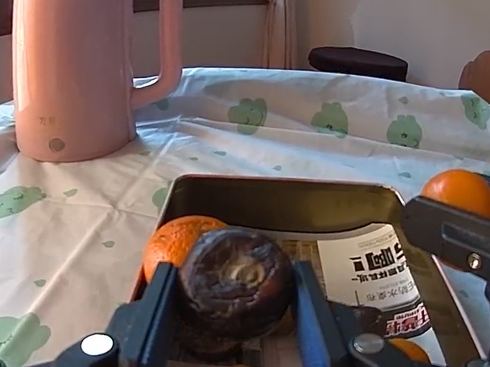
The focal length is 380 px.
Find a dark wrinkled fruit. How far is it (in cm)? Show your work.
Pixel: (235, 274)
Edge pixels: (181, 279), (294, 287)
Size in pixels = √((294 - 181)² + (287 - 279)²) = 113 px
Real size ≈ 3.3 cm
Distance = focal length · real size / size in pixels = 380 · 3.3 / 113 = 11.1 cm
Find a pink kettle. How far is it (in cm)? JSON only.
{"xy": [76, 97], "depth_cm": 34.8}
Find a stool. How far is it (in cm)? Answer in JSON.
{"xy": [325, 58], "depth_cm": 205.4}
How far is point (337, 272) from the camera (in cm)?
23.3
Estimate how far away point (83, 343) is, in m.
0.075
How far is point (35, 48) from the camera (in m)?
0.318
